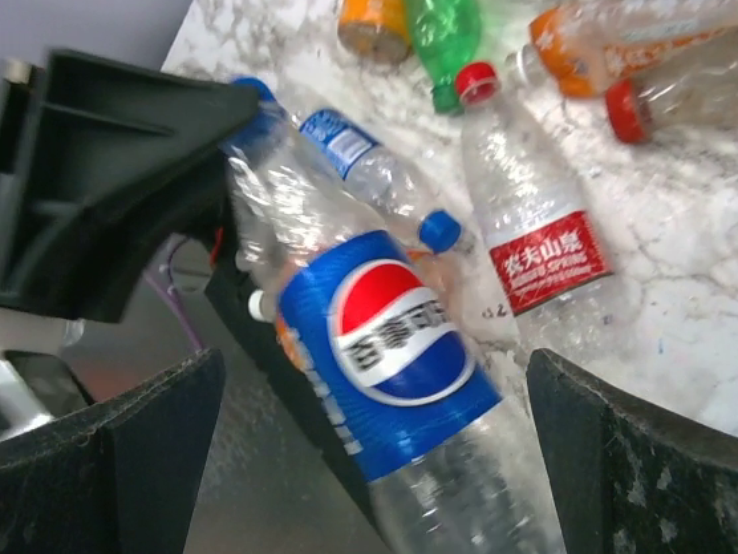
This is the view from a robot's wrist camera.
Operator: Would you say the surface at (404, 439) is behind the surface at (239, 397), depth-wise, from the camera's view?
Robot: No.
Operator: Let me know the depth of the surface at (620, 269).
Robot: 34.7 cm.
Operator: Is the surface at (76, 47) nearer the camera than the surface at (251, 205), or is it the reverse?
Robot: The surface at (251, 205).
